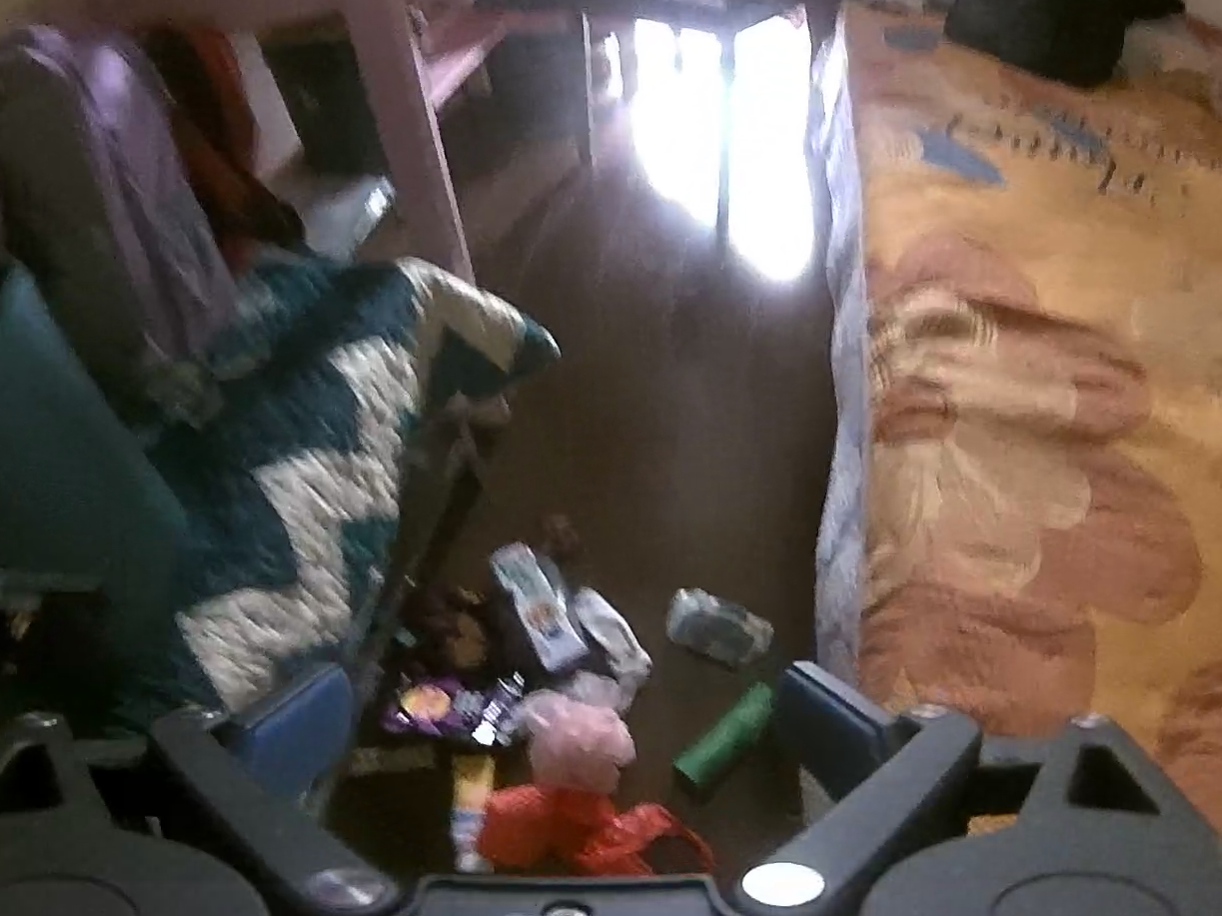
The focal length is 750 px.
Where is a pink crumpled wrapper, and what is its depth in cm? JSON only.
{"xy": [581, 734], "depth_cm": 74.4}
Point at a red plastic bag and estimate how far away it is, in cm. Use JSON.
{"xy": [586, 829], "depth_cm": 73.0}
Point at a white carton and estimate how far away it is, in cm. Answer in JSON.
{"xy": [536, 604], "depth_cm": 88.1}
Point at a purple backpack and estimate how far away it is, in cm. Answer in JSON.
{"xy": [86, 200], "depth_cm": 51.3}
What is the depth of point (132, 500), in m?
0.499
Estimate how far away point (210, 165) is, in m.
0.683
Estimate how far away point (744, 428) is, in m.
1.051
